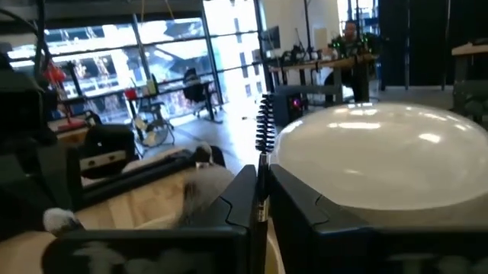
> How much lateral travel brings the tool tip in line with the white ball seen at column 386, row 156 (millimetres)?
Maybe 48 millimetres right.
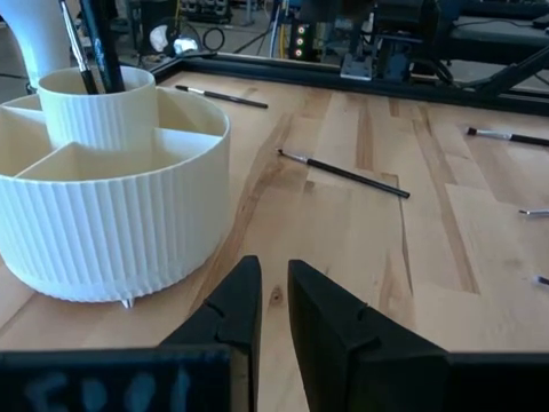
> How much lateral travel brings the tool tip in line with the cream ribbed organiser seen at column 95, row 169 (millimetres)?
Maybe 91 millimetres left.
